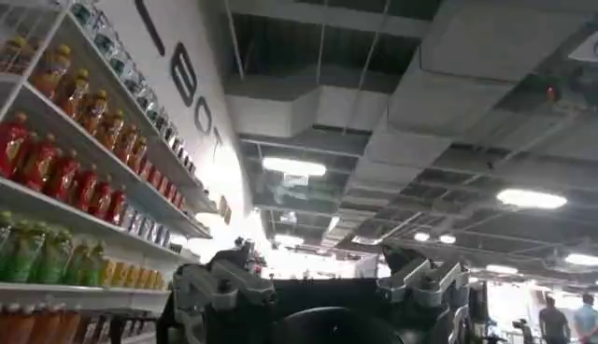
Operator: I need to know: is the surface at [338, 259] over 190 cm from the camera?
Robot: Yes
